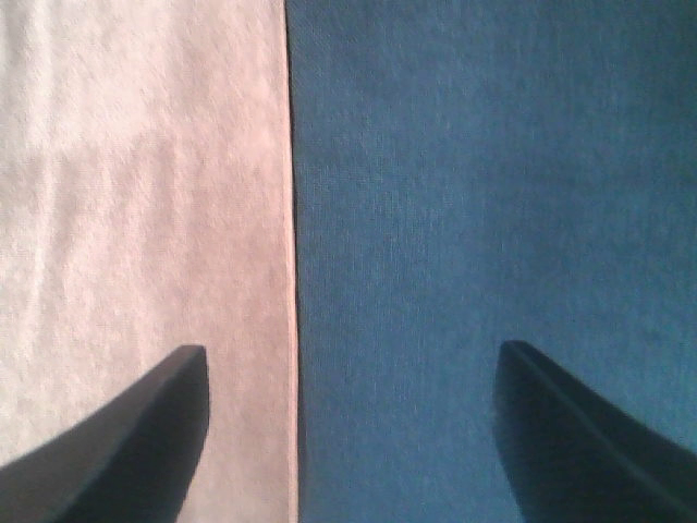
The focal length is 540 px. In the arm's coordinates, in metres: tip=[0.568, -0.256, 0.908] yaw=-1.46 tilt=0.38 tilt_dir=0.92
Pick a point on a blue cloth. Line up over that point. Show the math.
Blue cloth: pixel (494, 151)
Spot straight below the gripper: (428, 274)
Error right in the image: about 0.030 m
Error up in the image: about 0.060 m
Image right, in the arm's axes = (cos(yaw), sin(yaw)) = (cos(-1.46), sin(-1.46)) = (0.111, -0.994)
Image up, in the arm's axes = (-sin(yaw), cos(yaw)) = (0.994, 0.111)
Move = error right * image right + error up * image up = 0.030 * (0.111, -0.994) + 0.060 * (0.994, 0.111) = (0.063, -0.023) m
Goal = tip + move = (0.568, -0.256) + (0.063, -0.023) = (0.631, -0.279) m
Length of the move = sqrt(0.063^2 + (-0.023)^2) = 0.067 m
Already lined up (within 0.02 m)? 0.067 >= 0.02, so no
